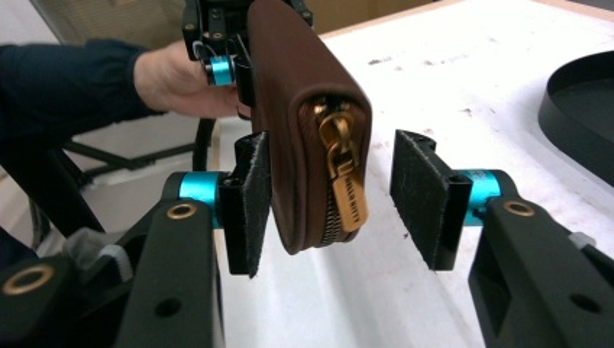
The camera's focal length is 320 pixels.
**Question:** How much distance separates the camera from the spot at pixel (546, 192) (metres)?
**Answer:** I'd estimate 0.225 m.

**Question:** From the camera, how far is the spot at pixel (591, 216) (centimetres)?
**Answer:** About 20.4 cm.

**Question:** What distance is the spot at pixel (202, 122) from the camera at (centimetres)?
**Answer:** Approximately 35.1 cm.

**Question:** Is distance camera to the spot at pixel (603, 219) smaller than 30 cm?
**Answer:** yes

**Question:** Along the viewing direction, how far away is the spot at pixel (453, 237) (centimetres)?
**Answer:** Around 8.5 cm.

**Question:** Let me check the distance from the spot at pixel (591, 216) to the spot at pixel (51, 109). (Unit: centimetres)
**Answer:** Approximately 49.4 cm.

